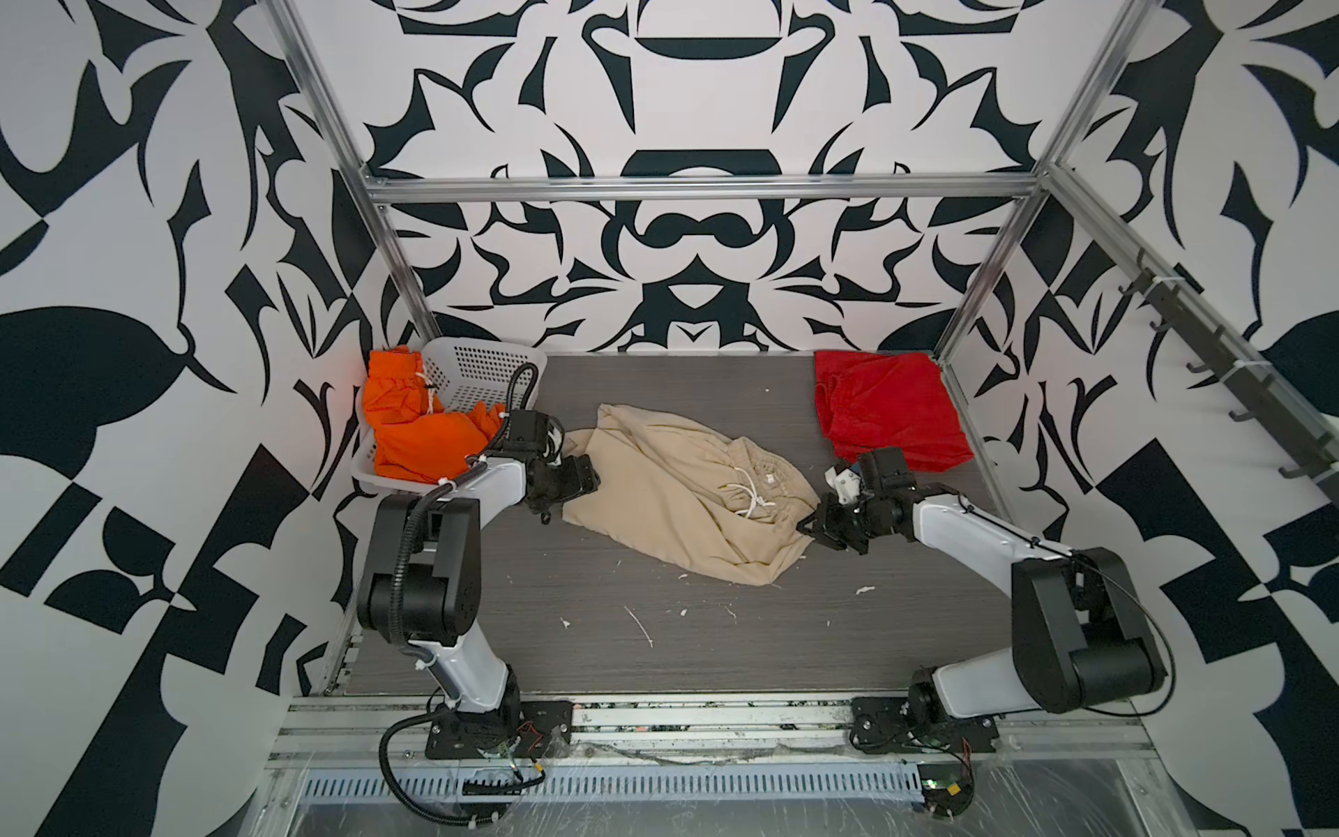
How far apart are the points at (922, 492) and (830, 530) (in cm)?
16.8
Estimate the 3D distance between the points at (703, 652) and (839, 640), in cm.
22.1
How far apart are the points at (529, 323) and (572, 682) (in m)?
0.760
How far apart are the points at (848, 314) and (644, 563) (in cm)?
72.7
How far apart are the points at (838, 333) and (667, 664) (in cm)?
82.7
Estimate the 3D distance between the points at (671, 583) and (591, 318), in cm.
62.1
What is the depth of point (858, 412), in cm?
110.5
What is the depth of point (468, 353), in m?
1.126
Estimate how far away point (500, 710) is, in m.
0.647
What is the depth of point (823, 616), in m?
0.864
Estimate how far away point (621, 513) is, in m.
0.964
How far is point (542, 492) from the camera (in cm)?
82.7
